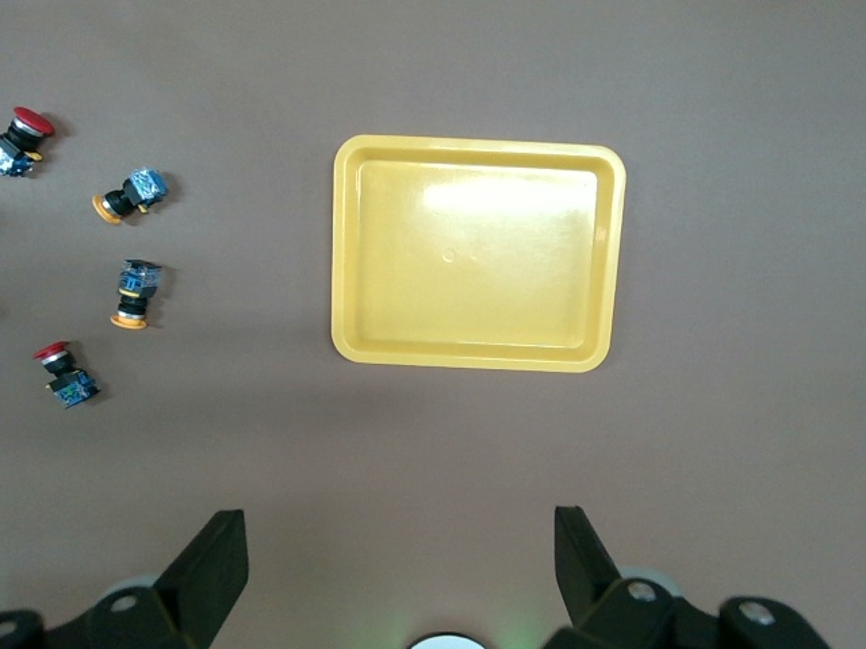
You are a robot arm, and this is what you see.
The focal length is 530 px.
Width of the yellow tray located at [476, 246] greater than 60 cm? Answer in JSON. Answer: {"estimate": false}
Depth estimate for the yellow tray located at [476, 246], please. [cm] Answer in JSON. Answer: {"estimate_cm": 63.7}
